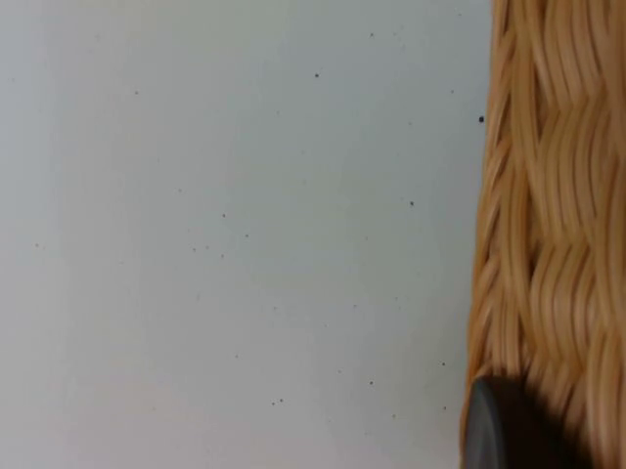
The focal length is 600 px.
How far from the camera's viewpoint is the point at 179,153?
7.60 inches

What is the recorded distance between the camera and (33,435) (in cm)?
17.1

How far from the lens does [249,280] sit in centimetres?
19.6

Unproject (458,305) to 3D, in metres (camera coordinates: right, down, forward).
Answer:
(0.051, 0.022, 0.218)

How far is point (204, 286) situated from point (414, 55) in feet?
0.364

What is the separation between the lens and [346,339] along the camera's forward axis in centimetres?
20.5

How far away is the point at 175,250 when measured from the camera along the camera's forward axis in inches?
7.46

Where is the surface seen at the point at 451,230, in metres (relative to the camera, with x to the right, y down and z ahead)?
(0.049, -0.006, 0.219)

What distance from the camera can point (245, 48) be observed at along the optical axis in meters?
0.204

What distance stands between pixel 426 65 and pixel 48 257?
14.3cm

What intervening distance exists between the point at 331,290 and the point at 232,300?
3.4 cm

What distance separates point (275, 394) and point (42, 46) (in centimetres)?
12.9

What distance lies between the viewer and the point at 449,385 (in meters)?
0.215

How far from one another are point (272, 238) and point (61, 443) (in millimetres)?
87

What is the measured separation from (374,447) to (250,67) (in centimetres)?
13.5

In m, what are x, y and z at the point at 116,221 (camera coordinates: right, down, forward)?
(-0.061, -0.007, 0.185)

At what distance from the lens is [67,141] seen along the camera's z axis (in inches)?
7.17

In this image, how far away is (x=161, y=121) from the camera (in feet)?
0.631
